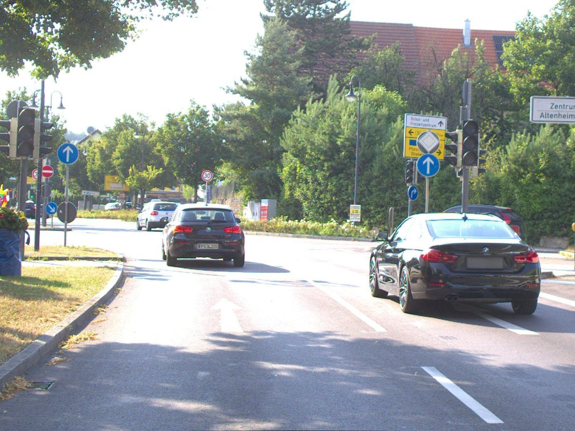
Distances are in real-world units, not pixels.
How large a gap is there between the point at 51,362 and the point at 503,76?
63.3m

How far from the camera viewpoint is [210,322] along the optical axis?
15.3 m

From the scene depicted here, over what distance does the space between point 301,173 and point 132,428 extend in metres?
53.5

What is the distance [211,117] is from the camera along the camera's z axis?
225 feet

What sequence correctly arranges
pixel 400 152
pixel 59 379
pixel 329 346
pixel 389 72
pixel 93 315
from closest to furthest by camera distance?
1. pixel 59 379
2. pixel 329 346
3. pixel 93 315
4. pixel 400 152
5. pixel 389 72

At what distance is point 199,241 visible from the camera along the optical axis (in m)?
27.0

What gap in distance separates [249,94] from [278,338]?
57.1m

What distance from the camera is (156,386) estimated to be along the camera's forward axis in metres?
10.1

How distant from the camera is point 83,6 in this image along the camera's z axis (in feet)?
56.9

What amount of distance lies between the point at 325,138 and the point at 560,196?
13.4m

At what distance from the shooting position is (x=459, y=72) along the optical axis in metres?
70.9

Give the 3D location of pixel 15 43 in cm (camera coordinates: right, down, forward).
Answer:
(-403, -253, 1824)

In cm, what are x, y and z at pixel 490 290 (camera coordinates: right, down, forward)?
(258, 95, 1566)

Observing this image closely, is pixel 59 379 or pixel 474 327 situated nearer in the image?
pixel 59 379

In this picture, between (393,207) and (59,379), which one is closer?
(59,379)

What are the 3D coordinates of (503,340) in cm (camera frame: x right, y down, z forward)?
(242, 140, 1384)

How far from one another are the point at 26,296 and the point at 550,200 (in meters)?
34.3

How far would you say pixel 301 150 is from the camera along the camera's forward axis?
60.9m

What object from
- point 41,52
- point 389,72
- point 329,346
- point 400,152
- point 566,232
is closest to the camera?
point 329,346

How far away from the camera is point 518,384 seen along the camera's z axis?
10470 millimetres

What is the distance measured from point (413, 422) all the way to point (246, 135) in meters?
60.9

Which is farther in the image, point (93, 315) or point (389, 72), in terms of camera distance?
point (389, 72)

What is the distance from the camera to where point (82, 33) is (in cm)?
1805
